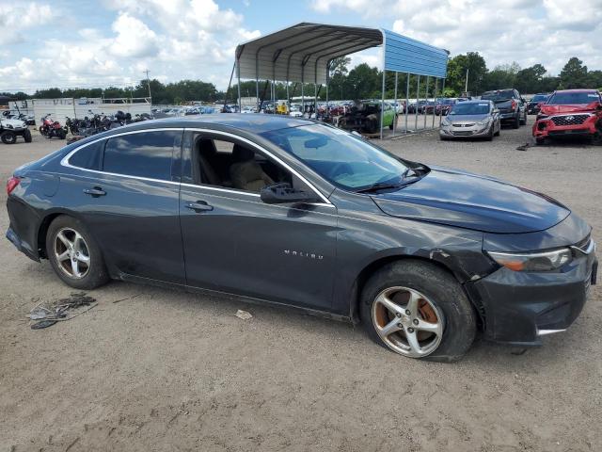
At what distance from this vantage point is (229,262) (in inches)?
145

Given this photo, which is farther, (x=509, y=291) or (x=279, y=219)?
(x=279, y=219)

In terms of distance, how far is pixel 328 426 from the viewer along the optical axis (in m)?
2.66

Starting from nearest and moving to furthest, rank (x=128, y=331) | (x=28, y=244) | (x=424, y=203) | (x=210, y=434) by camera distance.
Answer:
(x=210, y=434) → (x=424, y=203) → (x=128, y=331) → (x=28, y=244)

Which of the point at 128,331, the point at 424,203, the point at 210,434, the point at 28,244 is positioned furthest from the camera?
the point at 28,244

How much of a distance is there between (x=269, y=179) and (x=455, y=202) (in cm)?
136

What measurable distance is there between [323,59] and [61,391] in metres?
25.9

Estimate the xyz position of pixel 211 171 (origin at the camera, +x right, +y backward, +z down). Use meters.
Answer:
(-0.71, -3.89, -0.43)

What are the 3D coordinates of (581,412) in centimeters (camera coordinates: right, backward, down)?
(154, -269, 102)

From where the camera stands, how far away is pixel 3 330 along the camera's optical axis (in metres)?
3.87

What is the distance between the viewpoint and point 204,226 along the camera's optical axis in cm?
370

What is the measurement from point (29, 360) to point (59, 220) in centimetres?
144

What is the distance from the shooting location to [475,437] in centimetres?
254

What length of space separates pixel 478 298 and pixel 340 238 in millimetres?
925

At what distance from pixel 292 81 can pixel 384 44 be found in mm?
8893

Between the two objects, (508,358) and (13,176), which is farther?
(13,176)

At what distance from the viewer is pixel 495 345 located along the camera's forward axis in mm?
3412

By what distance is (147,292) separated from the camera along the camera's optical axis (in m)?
4.55

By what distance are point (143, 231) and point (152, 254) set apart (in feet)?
0.68

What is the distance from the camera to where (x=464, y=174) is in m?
4.11

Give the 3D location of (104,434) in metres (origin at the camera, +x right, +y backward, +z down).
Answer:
(-1.06, -2.65, 1.13)

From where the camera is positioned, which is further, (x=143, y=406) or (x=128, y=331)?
(x=128, y=331)

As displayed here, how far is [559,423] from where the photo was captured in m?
2.61
